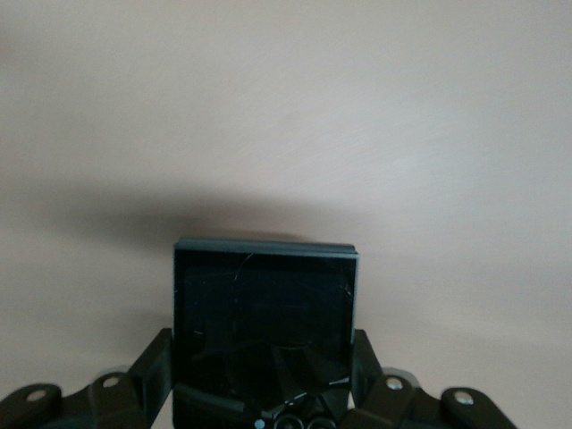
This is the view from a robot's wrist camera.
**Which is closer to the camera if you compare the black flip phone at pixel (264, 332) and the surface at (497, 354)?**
The black flip phone at pixel (264, 332).

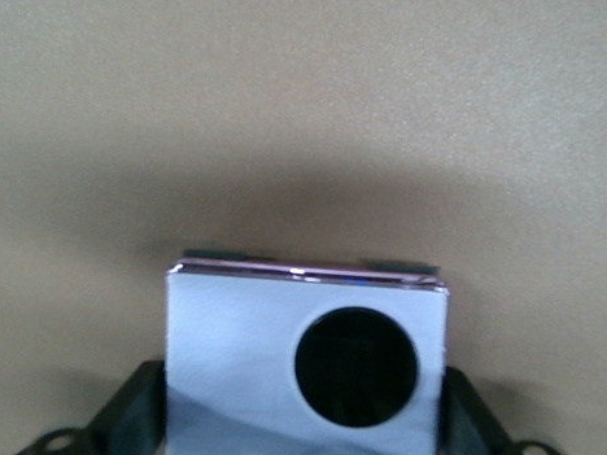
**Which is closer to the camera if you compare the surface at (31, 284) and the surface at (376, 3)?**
The surface at (376, 3).

